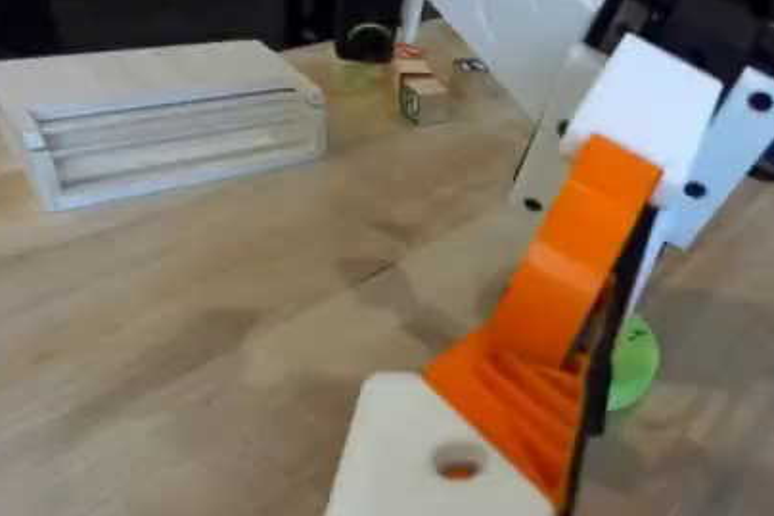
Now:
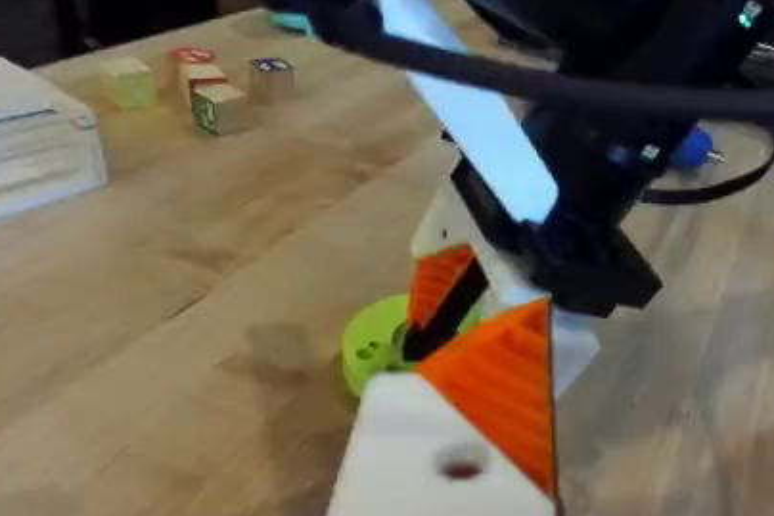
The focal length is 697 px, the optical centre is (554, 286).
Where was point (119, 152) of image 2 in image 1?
[337, 130]
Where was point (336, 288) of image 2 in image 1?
[506, 274]
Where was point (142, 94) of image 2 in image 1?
[361, 82]
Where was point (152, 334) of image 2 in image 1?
[348, 291]
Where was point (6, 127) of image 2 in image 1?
[256, 99]
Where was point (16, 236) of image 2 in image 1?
[251, 192]
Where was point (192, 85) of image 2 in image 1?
[402, 77]
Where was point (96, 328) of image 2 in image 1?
[305, 279]
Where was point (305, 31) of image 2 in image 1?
hidden
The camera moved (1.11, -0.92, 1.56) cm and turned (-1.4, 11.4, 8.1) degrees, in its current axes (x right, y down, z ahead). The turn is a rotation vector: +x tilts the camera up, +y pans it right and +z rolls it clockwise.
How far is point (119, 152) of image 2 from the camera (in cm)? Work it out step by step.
In image 1: (337, 130)
Lens distortion: small
Corrected for the turn = (337, 130) rotated by (1.4, -11.4, -8.1) degrees = (147, 143)
Shift in x = 147 - 119 = 28 px
Pixels from centre = 147 - 554 = -407 px
Depth = (focal length * move right - pixels from centre * move ahead) / shift = (697 * 1.11 - (-407) * 1.56) / 28 = (773.67 - (-634.92)) / 28 = 1408.59 / 28 = 50.3 cm
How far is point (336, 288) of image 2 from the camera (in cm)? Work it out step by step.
In image 1: (506, 274)
Lens distortion: small
Corrected for the turn = (506, 274) rotated by (1.4, -11.4, -8.1) degrees = (361, 273)
Shift in x = 361 - 336 = 25 px
Pixels from centre = 361 - 554 = -193 px
Depth = (focal length * move right - pixels from centre * move ahead) / shift = (697 * 1.11 - (-193) * 1.56) / 25 = (773.67 - (-301.08)) / 25 = 1074.75 / 25 = 43.0 cm
